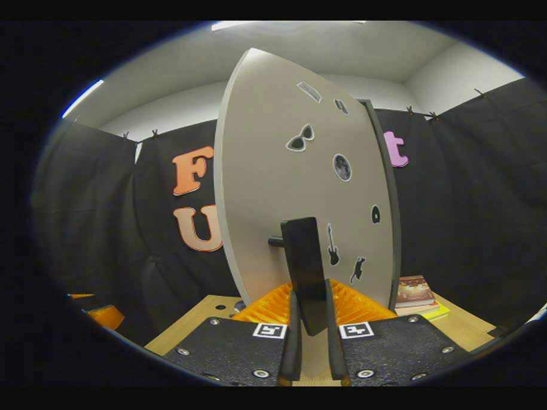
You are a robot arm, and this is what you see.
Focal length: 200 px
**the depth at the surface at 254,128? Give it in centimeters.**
The depth is 12.5 centimeters.

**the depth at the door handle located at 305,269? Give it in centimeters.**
The depth is 10.6 centimeters.

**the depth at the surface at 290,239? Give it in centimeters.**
The depth is 10.3 centimeters.

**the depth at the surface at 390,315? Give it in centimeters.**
The depth is 6.6 centimeters.

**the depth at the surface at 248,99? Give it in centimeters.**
The depth is 12.5 centimeters.

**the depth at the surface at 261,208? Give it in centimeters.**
The depth is 12.0 centimeters.

